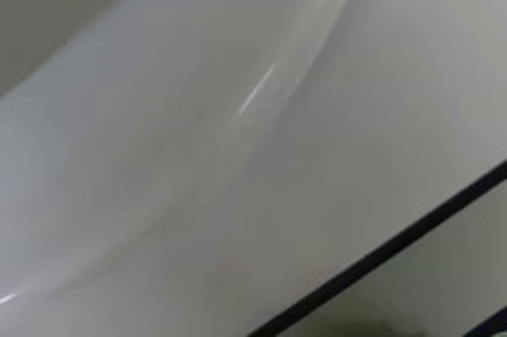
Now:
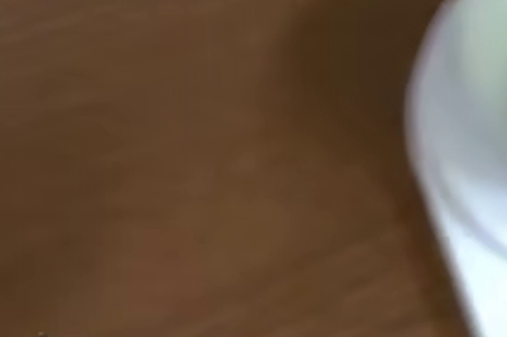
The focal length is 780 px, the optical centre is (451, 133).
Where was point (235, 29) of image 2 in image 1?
out of view
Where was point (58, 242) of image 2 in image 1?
out of view
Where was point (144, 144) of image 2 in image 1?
out of view
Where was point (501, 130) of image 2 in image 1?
out of view
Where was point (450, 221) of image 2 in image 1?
out of view
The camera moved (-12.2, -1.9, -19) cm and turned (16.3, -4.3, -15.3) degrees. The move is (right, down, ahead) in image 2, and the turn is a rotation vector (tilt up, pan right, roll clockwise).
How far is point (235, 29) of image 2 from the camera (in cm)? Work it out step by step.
Match in image 1: out of view, so can't triangulate
Depth ≈ 35.2 cm
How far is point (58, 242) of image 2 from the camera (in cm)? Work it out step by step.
Match in image 1: out of view, so can't triangulate
Depth ≈ 31.1 cm
